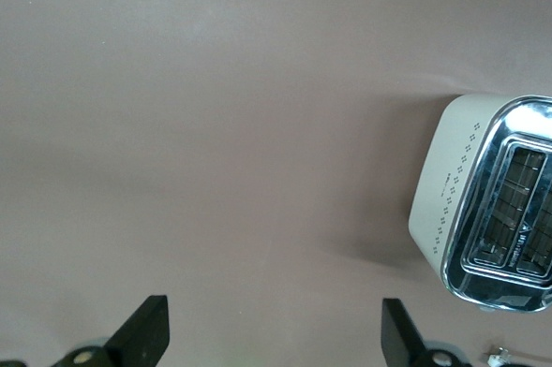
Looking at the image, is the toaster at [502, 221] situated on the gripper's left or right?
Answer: For the toaster at [502, 221], it's right.
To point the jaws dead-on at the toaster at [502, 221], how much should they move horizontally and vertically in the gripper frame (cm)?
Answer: Shift 24.7 centimetres right and 2.6 centimetres down.
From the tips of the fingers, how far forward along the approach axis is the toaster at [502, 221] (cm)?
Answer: 25.3 centimetres more.
